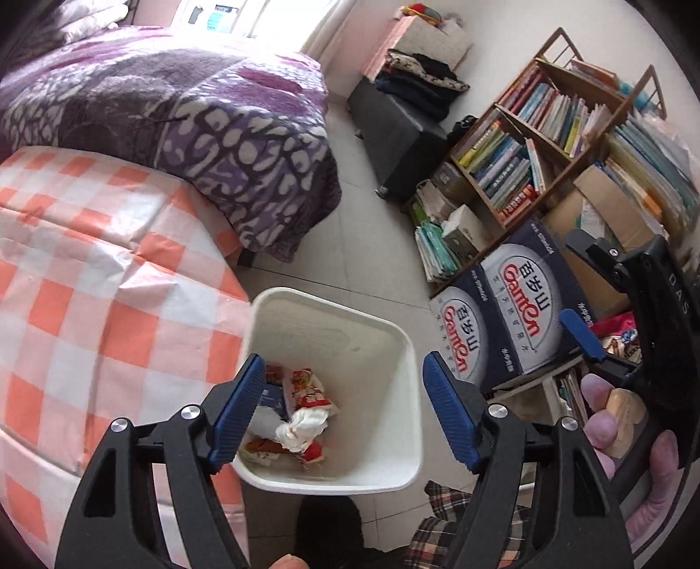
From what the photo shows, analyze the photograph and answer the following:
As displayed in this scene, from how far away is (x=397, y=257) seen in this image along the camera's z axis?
97.0 cm

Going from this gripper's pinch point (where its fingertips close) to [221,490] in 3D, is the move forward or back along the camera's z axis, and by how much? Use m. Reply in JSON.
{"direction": "forward", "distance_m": 0.033}

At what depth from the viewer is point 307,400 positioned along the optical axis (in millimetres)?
439

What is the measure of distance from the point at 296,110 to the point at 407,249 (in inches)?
28.14

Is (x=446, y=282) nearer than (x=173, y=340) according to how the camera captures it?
No

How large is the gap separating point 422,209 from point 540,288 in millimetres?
643

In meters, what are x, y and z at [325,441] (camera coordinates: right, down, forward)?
(-0.038, 0.293, 0.461)

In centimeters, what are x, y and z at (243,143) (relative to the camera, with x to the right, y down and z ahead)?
(-16.0, -23.0, 35.9)

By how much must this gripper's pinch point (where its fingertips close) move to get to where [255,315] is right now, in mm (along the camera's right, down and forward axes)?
(-94, -8, 144)

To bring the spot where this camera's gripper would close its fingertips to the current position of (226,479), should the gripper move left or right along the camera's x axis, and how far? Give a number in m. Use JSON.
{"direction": "left", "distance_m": 0.101}

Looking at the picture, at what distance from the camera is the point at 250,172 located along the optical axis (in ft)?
1.242

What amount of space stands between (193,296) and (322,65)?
223.3 cm

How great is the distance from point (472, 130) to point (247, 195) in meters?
0.944

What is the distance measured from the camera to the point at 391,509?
45.7 centimetres

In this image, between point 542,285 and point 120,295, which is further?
point 542,285

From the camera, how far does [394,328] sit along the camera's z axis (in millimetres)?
370

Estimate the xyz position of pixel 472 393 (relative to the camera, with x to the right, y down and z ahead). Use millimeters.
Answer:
(46, 37, 84)

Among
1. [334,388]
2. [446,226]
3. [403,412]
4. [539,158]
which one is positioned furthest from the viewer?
[446,226]

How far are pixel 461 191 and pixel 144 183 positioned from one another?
3.392ft

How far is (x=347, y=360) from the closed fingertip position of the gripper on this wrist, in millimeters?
314

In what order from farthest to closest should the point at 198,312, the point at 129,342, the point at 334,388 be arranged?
the point at 334,388, the point at 198,312, the point at 129,342

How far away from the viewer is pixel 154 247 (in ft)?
0.846

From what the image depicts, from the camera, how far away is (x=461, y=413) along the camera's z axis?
75 mm

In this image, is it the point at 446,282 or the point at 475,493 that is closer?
the point at 475,493

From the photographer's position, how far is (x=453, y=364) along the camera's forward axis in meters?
0.748

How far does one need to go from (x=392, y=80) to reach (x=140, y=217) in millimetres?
1610

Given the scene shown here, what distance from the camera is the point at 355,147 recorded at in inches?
57.16
